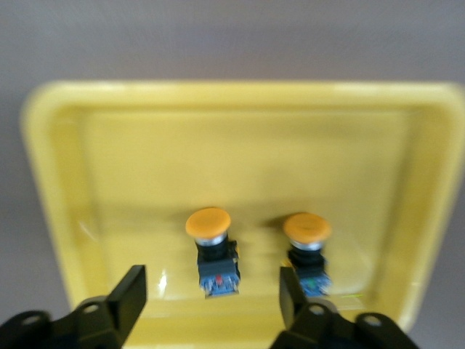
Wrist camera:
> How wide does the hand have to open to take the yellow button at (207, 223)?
3.9 centimeters
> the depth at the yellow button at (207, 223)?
23.8 centimeters
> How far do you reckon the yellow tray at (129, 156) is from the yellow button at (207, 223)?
8.6 centimeters
